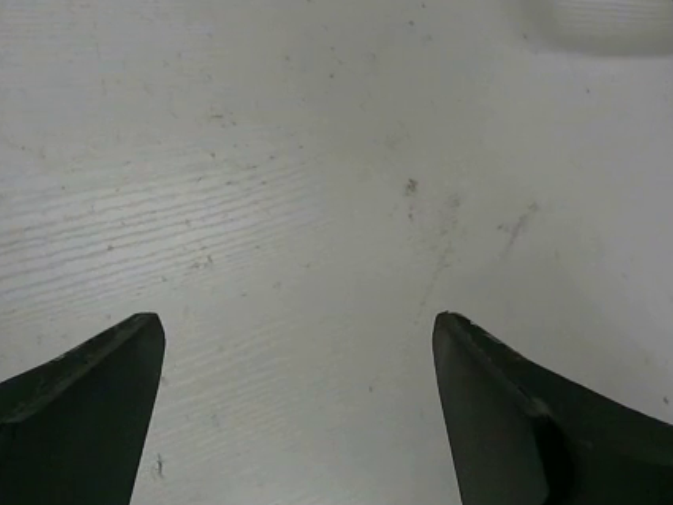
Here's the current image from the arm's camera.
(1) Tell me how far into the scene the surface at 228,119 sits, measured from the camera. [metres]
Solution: around 0.299 metres
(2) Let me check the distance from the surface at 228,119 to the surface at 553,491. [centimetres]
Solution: around 25.5 centimetres
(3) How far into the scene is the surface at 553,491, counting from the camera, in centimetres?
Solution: around 7.6 centimetres
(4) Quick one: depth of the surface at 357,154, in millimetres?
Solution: around 335 millimetres
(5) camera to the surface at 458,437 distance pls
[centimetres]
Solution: around 12.6 centimetres
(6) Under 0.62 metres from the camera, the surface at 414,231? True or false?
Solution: true
